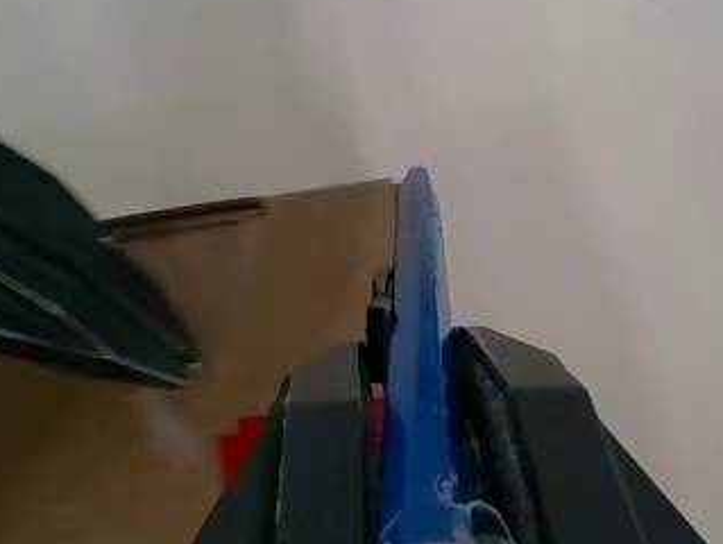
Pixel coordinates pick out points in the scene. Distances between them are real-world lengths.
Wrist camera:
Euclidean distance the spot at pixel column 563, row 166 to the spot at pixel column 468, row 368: 177mm
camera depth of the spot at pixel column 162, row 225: 183mm
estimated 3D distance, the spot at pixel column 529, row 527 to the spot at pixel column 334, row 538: 14mm
